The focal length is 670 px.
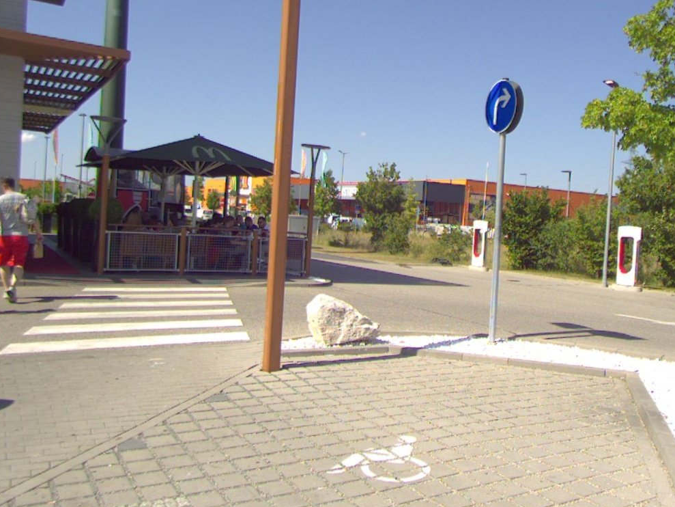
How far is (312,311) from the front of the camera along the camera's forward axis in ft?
24.6

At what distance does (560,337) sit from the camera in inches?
308

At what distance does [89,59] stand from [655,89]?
10.6m

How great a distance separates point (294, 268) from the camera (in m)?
16.7

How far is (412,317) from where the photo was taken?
9.76 meters

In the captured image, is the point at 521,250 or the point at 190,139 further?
the point at 521,250

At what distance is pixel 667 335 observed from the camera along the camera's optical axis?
914 centimetres

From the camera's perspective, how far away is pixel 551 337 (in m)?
7.85

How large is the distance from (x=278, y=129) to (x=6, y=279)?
225 inches

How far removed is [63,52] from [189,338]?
7.44 metres

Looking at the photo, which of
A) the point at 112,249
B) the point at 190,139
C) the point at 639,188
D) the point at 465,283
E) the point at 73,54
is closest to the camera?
the point at 73,54

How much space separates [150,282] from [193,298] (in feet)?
7.75

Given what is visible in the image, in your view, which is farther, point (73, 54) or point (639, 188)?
point (639, 188)

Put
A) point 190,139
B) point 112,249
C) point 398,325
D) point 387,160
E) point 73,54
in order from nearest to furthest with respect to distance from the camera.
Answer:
point 398,325 < point 73,54 < point 112,249 < point 190,139 < point 387,160

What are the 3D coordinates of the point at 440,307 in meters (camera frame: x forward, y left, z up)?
(10.97, -1.70, -0.84)

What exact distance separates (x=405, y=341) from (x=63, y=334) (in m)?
3.77

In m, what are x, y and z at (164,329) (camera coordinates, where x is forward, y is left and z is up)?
(8.06, 2.01, -0.85)

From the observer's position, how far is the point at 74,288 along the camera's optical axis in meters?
11.5

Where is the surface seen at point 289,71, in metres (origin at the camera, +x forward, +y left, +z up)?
(6.28, 0.44, 1.64)

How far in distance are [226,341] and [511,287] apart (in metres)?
10.3

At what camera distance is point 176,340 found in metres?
7.37

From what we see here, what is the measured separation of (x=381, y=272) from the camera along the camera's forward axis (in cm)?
1864

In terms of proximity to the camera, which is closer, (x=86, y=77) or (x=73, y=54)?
(x=73, y=54)
